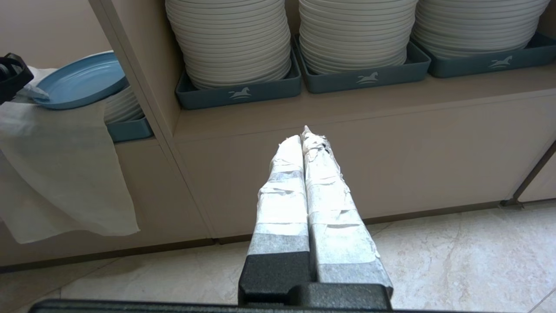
Give the depth of the white plate stacks at (234, 39) relative to the camera.
Its depth is about 19.8 in.
Estimate the distance that separates the white plate stacks at (234, 39) and point (306, 99).
Somewhere around 7.1 in.
Taking depth into account, what's the distance between point (433, 25) and point (262, 80)?
Estimated: 14.6 in.
Please determine whether point (262, 80) is closer to the camera than point (394, 199). Answer yes or no.
yes
